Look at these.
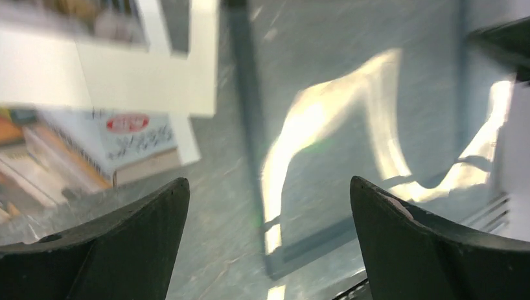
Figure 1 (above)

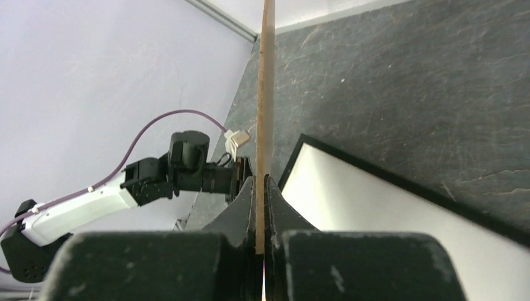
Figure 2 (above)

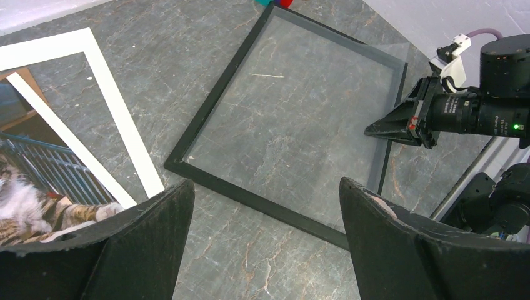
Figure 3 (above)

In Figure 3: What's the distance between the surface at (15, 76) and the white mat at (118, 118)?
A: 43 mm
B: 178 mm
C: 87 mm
B

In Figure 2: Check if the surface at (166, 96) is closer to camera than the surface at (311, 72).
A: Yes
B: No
B

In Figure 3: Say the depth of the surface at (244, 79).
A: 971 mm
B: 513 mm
B

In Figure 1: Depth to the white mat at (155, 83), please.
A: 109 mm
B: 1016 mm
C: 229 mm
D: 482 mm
C

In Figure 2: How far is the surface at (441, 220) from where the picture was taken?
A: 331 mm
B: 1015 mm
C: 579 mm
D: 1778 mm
A

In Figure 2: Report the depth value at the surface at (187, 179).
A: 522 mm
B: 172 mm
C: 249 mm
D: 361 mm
A

